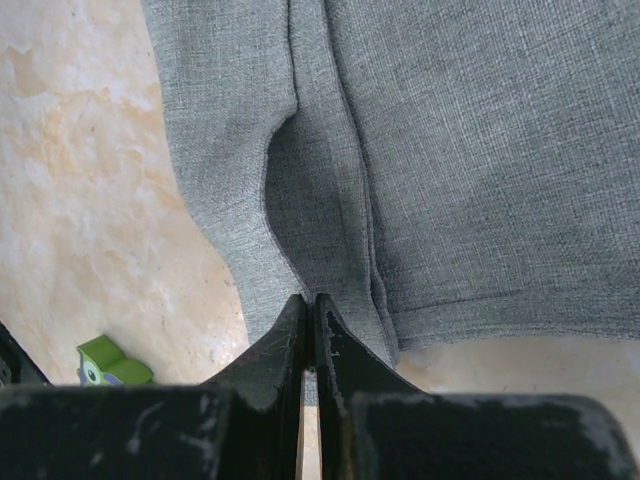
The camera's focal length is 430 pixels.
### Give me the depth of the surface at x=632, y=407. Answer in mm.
129

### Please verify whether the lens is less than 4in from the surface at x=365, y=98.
no

